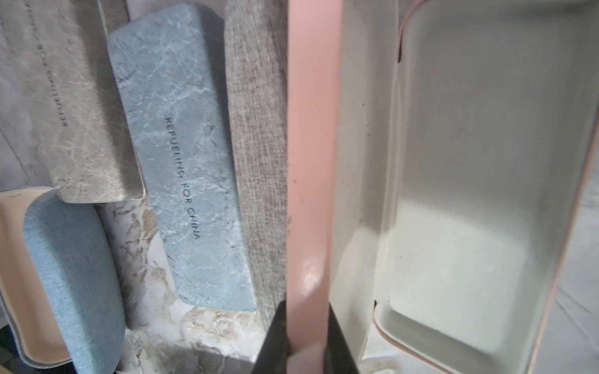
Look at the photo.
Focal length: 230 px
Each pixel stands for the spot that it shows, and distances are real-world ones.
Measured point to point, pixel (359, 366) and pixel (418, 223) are 11.4 centimeters apart.
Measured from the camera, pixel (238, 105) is 8.4 centimeters away.
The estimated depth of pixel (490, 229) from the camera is 11.6 centimeters.
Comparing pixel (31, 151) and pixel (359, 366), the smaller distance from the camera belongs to pixel (359, 366).
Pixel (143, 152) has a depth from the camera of 13.7 centimeters.
